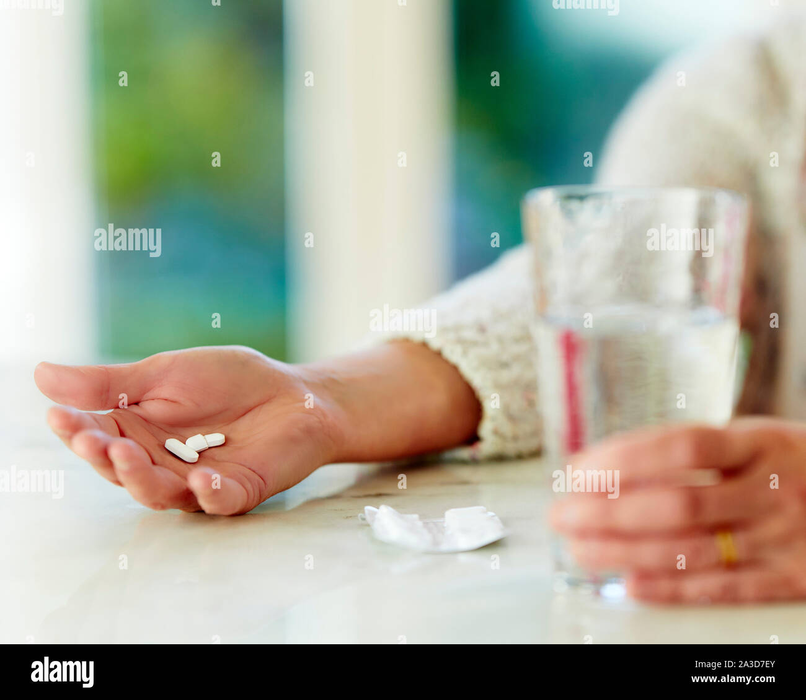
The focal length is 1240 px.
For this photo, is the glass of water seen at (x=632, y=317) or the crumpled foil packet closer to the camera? the glass of water
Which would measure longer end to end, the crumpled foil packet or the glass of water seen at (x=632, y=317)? the glass of water
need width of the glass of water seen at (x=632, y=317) ~74 millimeters
